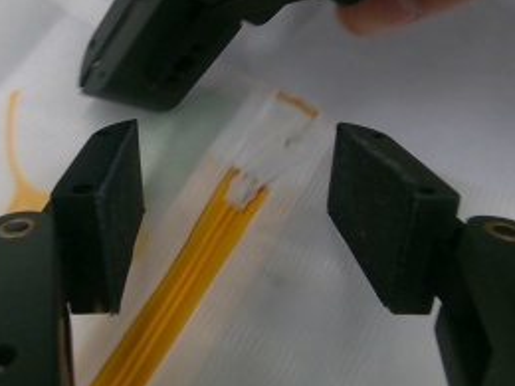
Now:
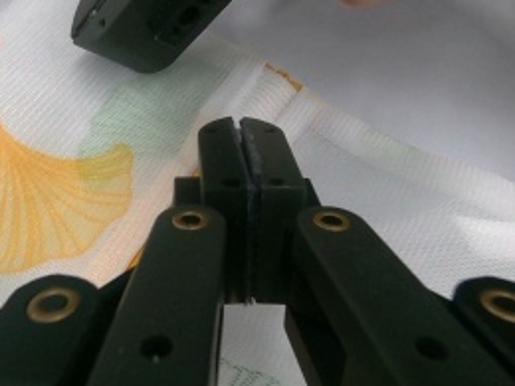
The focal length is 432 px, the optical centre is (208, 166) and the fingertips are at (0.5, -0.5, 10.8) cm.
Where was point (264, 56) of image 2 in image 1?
[277, 85]
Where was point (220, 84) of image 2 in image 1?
[232, 117]
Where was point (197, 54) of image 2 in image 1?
[211, 86]
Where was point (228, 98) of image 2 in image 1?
[239, 132]
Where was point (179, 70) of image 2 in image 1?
[191, 106]
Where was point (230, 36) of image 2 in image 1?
[244, 66]
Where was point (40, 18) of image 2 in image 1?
[57, 65]
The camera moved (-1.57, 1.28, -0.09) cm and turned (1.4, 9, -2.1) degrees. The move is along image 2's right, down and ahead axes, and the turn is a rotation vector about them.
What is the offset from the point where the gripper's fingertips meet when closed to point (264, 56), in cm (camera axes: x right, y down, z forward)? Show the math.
Match in image 1: (277, 85)
Lens distortion: small
With the camera's turn undone = (277, 85) rotated by (-1.4, -9, 2.1) degrees = (211, 98)
Shift in x = 211 - 264 = -53 px
Pixels from centre = 211 - 208 = 3 px
Depth = (focal length * move right - pixels from centre * move ahead) / shift = (432 * (-1.57) - 3 * (-0.09)) / (-53) = (-678.24 - (-0.27)) / (-53) = -677.97 / (-53) = 12.8 cm
Right of the camera = (x - centre x) * depth / focal length = (264 - 208) * 12.8 / 432 = 1.7 cm
Down from the camera = (y - centre y) * depth / focal length = (56 - 166) * 12.8 / 432 = -3.3 cm
From the fingertips = (right, down, depth) - fingertips = (1.7, -3.3, 12.8) - (0.5, -0.5, 10.8) = (1.2, -2.8, 2.0) cm
Would the fingertips close on that exact spot? no
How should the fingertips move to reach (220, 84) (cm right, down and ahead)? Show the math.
Match in image 1: (232, 117)
Lens distortion: small
With the camera's turn undone = (232, 117) rotated by (-1.4, -9, 2.1) degrees = (166, 127)
Shift in x = 166 - 220 = -54 px
Pixels from centre = 166 - 208 = -42 px
Depth = (focal length * move right - pixels from centre * move ahead) / shift = (432 * (-1.57) - (-42) * (-0.09)) / (-54) = (-678.24 - 3.78) / (-54) = -682.02 / (-54) = 12.6 cm
Right of the camera = (x - centre x) * depth / focal length = (220 - 208) * 12.6 / 432 = 0.3 cm
Down from the camera = (y - centre y) * depth / focal length = (84 - 166) * 12.6 / 432 = -2.4 cm
From the fingertips = (right, down, depth) - fingertips = (0.3, -2.4, 12.6) - (0.5, -0.5, 10.8) = (-0.2, -1.9, 1.8) cm
Would the fingertips close on that exact spot? no
